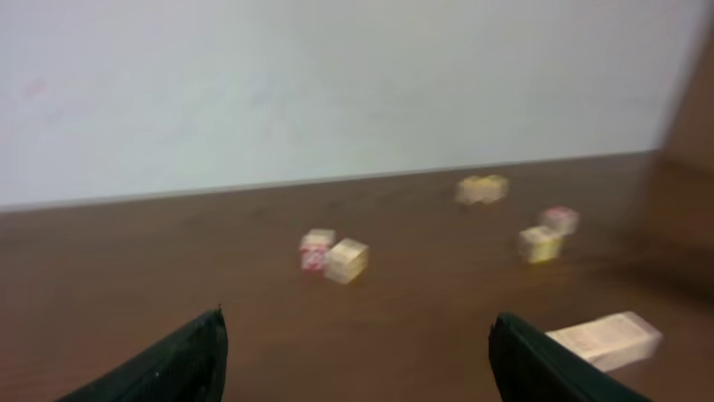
In which direction, right or left, would the block at 614,341 travel across the frame if it were brought toward the middle?
left
Were this image turned on its side counterclockwise, would the block at 614,341 be shown below or above the red-faced cube at 318,240?
above
Which direction in the picture, right or left, would the red-faced cube at 318,240 travel if it were pushed directly away from the gripper?
left
